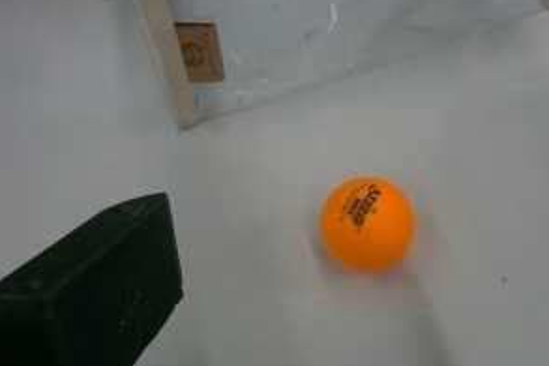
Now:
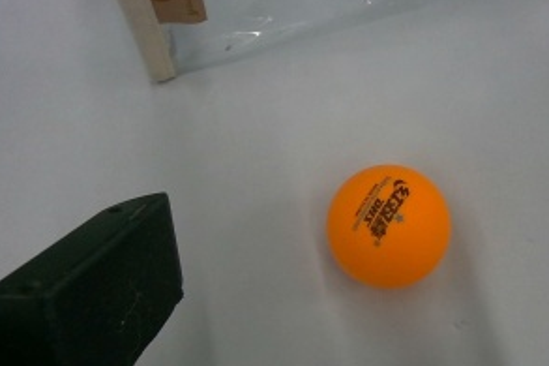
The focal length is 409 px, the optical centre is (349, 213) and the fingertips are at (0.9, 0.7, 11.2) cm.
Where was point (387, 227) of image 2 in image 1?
[365, 218]
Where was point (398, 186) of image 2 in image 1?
[372, 189]
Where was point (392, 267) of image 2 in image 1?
[370, 249]
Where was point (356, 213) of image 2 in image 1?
[342, 209]
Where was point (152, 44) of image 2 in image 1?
[182, 98]
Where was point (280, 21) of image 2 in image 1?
[281, 80]
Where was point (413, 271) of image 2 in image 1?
[386, 252]
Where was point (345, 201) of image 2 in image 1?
[333, 204]
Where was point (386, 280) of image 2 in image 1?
[366, 260]
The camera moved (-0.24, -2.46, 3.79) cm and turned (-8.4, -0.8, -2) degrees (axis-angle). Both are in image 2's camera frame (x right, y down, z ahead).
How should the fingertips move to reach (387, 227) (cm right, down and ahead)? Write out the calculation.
Match in image 1: (365, 218)
Lens distortion: small
With the camera's turn undone = (365, 218) rotated by (8.4, 0.8, 2) degrees = (372, 158)
Parallax in y = 158 - 227 = -69 px
Pixels from centre = 158 - 213 = -55 px
Depth = (focal length × move down - pixels from centre × move ahead) / parallax = (409 × (-2.46) - (-55) × 3.79) / (-69) = (-1006.14 - (-208.45)) / (-69) = -797.69 / (-69) = 11.6 cm
Right of the camera = (x - centre x) × depth / focal length = (387 - 349) × 11.6 / 409 = 1.1 cm
Down from the camera = (y - centre y) × depth / focal length = (227 - 213) × 11.6 / 409 = 0.4 cm
From the fingertips = (right, down, depth) - fingertips = (1.1, 0.4, 11.6) - (0.9, 0.7, 11.2) = (0.2, -0.3, 0.4) cm
Would closing now pinch that exact spot? yes
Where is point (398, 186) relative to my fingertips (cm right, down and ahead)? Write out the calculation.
Match in image 1: (372, 189)
Lens distortion: small
With the camera's turn undone = (372, 189) rotated by (8.4, 0.8, 2) degrees = (380, 129)
Parallax in y = 129 - 186 = -57 px
Pixels from centre = 129 - 213 = -84 px
Depth = (focal length × move down - pixels from centre × move ahead) / parallax = (409 × (-2.46) - (-84) × 3.79) / (-57) = (-1006.14 - (-318.36)) / (-57) = -687.78 / (-57) = 12.1 cm
Right of the camera = (x - centre x) × depth / focal length = (398 - 349) × 12.1 / 409 = 1.4 cm
Down from the camera = (y - centre y) × depth / focal length = (186 - 213) × 12.1 / 409 = -0.8 cm
From the fingertips = (right, down, depth) - fingertips = (1.4, -0.8, 12.1) - (0.9, 0.7, 11.2) = (0.5, -1.5, 0.9) cm
Would closing now pinch that exact spot? maybe
